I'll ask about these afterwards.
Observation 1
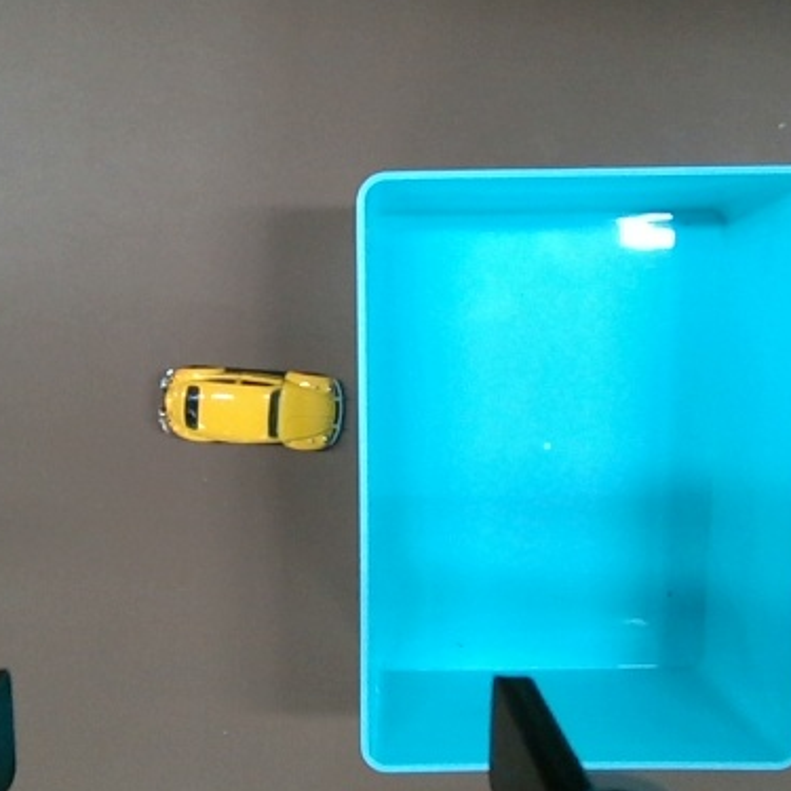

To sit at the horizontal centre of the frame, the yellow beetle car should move right.
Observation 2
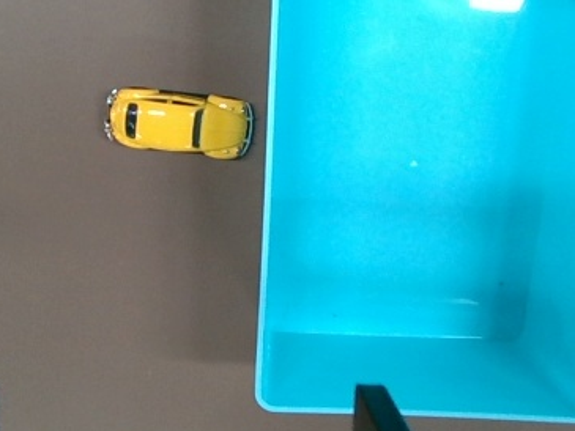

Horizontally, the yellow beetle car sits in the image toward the left.
